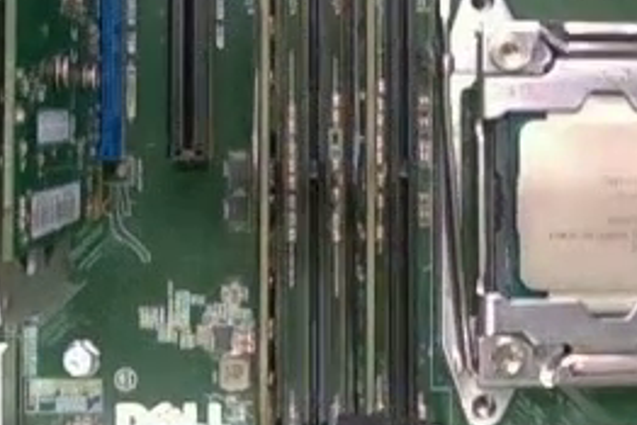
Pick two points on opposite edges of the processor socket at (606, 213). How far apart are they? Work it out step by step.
Physical span: about 8.3 cm
Endpoints: (606, 23), (606, 384)
Apparent span = 384 - 23 = 361 px
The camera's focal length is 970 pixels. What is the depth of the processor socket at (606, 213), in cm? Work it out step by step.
Distance = focal length * physical span / apparent span = 970 * 8.3 / 361 = 22.3 cm
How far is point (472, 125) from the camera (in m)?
0.223
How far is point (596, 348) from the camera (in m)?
0.220
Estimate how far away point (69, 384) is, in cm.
22.2
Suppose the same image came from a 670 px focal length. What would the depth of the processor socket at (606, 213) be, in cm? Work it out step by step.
Distance = focal length * physical span / apparent span = 670 * 8.3 / 361 = 15.4 cm
